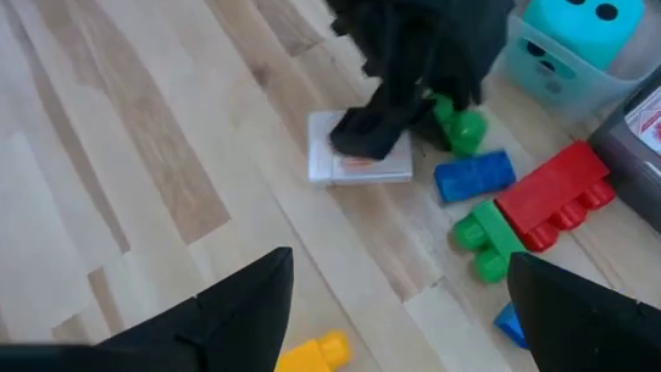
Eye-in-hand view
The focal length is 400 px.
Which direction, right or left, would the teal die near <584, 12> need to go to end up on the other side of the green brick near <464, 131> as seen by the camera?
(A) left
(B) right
(A)
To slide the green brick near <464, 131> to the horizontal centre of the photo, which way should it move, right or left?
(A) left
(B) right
(A)
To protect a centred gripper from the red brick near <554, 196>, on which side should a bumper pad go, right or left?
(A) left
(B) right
(B)
